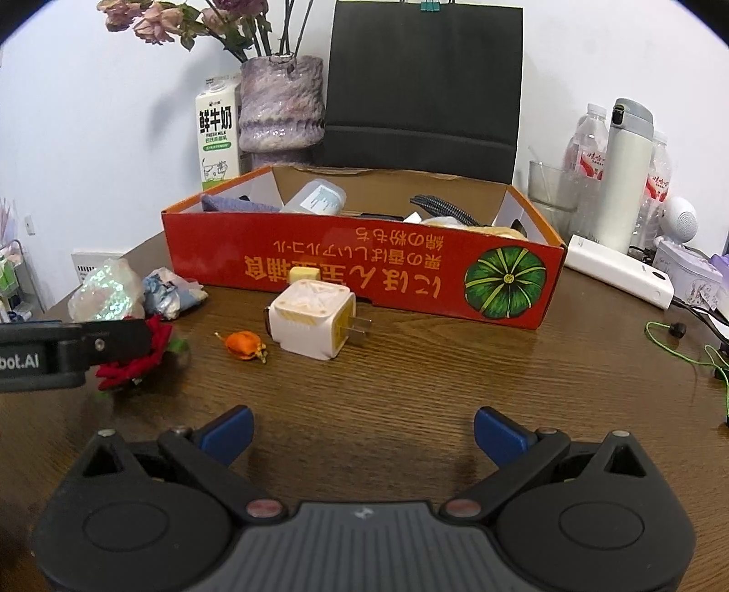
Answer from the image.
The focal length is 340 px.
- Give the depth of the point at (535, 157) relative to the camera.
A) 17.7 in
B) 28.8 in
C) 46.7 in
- A
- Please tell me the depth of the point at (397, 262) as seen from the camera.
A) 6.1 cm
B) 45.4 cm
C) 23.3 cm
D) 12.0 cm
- C
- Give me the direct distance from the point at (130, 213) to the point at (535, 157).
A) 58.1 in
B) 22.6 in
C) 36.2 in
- C
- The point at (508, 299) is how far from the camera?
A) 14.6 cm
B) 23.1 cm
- B
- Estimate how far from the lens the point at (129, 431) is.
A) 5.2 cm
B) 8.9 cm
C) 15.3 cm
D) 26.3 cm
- C
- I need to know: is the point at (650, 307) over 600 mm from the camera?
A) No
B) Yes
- A
